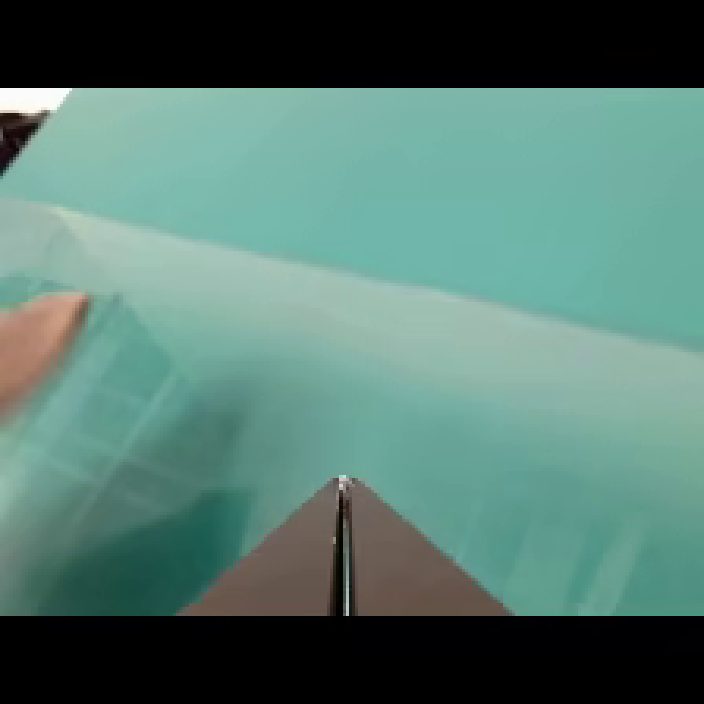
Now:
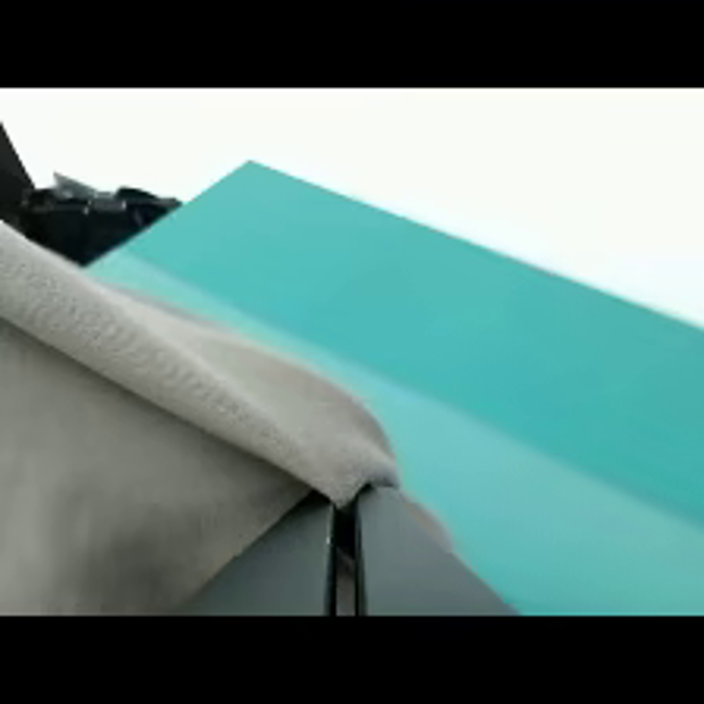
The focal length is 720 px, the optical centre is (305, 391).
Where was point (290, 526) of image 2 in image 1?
on the gripper
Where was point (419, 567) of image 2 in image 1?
on the gripper
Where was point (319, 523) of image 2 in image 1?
on the gripper
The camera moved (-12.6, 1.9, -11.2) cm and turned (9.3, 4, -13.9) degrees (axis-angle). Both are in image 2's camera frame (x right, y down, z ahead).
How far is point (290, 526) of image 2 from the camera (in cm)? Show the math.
Same point in image 1: it moves with the camera, so can't triangulate
Estimated depth ≈ 13.7 cm
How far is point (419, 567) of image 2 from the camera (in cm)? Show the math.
Same point in image 1: it moves with the camera, so can't triangulate
Estimated depth ≈ 11.7 cm
